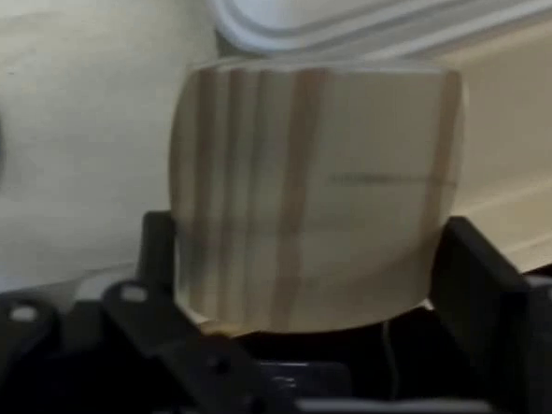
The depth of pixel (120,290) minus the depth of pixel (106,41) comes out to -4.7in.
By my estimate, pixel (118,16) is 9.3in from the camera.
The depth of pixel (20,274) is 11.4in.
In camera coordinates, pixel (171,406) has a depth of 3.8in.
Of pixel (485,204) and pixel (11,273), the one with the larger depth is pixel (485,204).
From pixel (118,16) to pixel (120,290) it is 5.7in.
